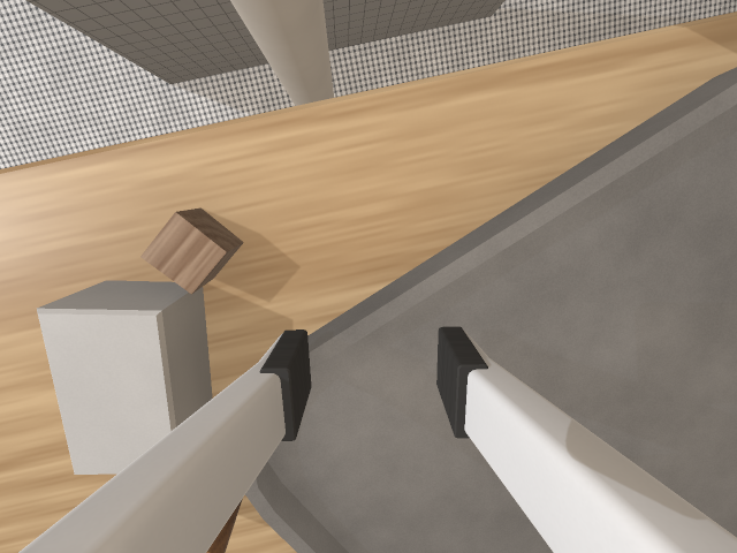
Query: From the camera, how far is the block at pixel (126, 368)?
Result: approx. 0.109 m
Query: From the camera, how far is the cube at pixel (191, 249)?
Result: approx. 0.114 m
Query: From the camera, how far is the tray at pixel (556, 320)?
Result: approx. 0.151 m
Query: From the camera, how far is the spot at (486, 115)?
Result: approx. 0.128 m
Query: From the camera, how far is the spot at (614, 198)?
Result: approx. 0.138 m
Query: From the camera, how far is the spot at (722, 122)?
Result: approx. 0.133 m
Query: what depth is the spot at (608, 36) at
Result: approx. 0.951 m
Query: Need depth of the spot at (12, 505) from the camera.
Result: approx. 0.160 m
